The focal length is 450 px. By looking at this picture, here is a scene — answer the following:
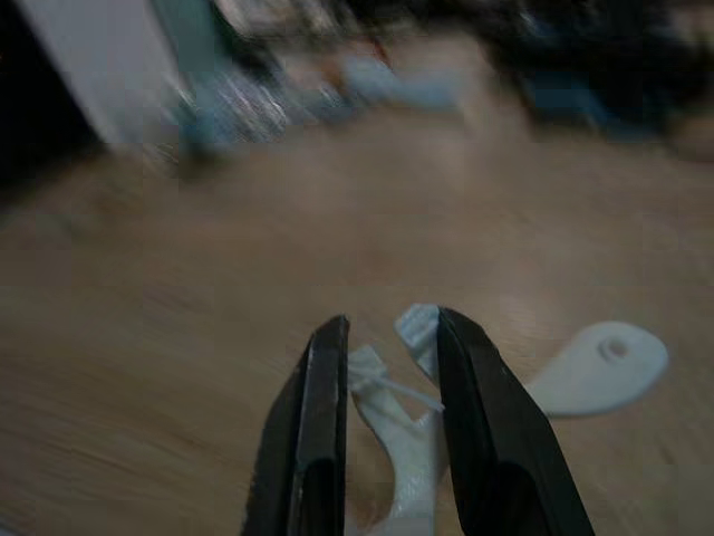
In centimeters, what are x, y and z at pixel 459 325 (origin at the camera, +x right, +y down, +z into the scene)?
(2.2, 1.4, 9.5)

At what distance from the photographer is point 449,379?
0.09m

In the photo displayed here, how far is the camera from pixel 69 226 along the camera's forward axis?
37.4cm

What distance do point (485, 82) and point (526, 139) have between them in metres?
0.13

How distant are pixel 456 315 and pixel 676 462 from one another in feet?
0.34

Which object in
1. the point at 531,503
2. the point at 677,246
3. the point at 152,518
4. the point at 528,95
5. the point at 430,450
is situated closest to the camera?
the point at 531,503

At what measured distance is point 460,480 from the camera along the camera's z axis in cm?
7.9

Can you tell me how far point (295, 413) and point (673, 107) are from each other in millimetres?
370

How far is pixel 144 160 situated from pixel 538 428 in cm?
46.7

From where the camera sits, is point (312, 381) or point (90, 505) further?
point (90, 505)

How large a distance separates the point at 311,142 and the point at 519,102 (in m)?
0.19

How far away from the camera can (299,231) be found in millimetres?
297

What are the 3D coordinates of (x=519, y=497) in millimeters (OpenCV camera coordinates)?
(24, 35, 65)

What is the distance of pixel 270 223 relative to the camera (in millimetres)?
313

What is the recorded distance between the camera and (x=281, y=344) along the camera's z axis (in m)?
0.22

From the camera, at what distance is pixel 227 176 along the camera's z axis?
388mm

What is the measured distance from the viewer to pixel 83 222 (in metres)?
0.37

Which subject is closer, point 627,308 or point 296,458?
point 296,458

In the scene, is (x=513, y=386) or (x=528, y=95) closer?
(x=513, y=386)

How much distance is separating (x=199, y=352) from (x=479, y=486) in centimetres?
18.6

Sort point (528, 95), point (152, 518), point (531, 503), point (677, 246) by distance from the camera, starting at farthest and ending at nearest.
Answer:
point (528, 95), point (677, 246), point (152, 518), point (531, 503)

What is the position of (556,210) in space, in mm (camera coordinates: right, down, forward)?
(117, -29, 262)

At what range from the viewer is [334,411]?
73 millimetres
